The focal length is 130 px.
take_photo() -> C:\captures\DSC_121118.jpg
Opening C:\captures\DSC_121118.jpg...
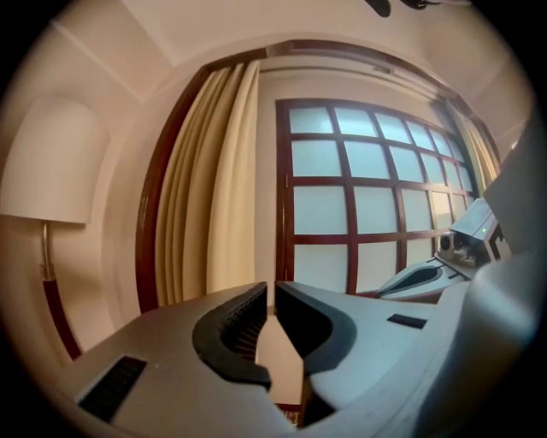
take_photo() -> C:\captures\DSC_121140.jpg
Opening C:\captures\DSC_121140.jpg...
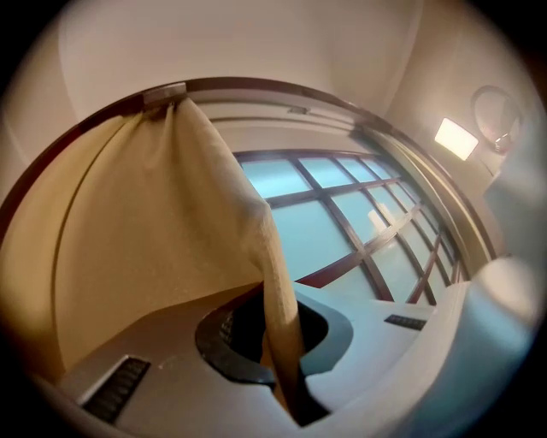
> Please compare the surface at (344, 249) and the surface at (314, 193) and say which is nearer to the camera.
the surface at (344, 249)
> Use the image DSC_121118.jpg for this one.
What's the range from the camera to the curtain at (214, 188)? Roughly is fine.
30cm
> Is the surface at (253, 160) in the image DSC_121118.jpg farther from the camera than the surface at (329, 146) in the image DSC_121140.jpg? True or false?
false
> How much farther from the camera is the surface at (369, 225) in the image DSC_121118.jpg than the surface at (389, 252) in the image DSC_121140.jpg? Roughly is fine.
12cm
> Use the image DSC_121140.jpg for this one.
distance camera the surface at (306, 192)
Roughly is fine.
47cm
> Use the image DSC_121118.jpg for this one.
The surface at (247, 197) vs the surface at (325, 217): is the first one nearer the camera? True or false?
true
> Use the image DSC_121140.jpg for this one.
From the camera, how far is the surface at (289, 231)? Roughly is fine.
36cm
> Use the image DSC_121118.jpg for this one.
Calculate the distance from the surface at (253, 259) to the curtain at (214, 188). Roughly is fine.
26cm
